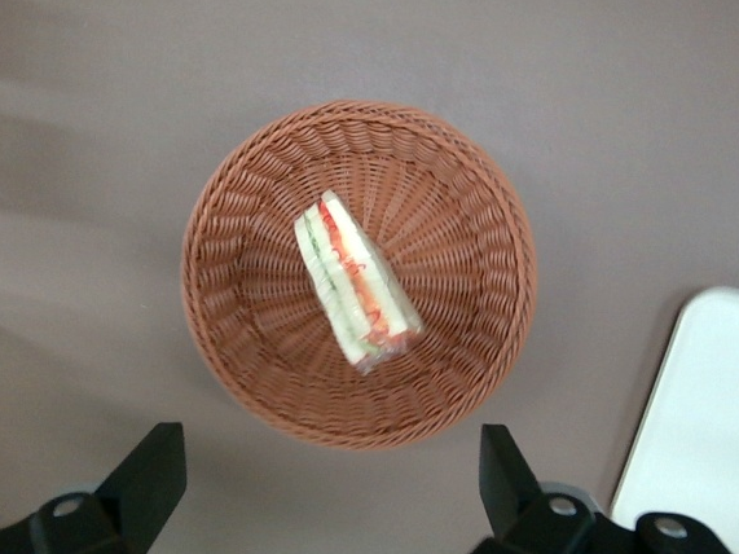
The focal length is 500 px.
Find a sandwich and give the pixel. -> (355, 284)
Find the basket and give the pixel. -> (474, 225)
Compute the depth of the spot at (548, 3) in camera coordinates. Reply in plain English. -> 41.8cm.
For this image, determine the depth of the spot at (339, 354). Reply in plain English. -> The camera is 46.6cm from the spot at (339, 354).
